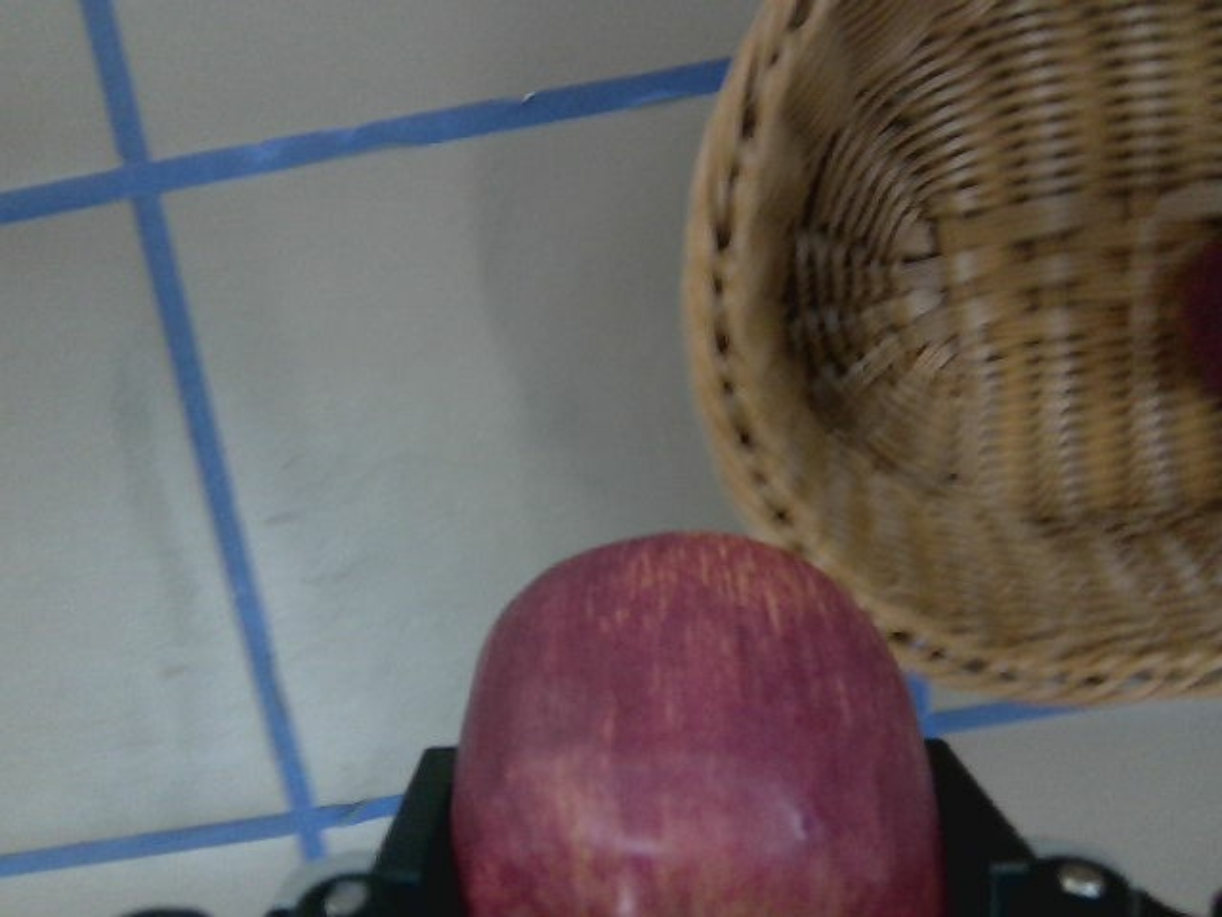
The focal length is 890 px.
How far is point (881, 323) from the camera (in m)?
0.294
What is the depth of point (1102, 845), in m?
0.349
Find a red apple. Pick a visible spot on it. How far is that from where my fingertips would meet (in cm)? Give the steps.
Where the fingertips would meet: at (680, 778), depth ≈ 16.0 cm
Red apple: at (690, 744), depth ≈ 12.4 cm
Ahead = object depth − fingertip depth = 12.4 − 16.0 = -3.6 cm
Right of the fingertips ≈ -0.1 cm
Down from the fingertips ≈ -1.8 cm
Straight-line distance = √(ahead² + right² + down²) = √((-3.6)² + (-0.1)² + (-1.8)²) = 4.0 cm
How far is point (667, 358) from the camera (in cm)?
30.0
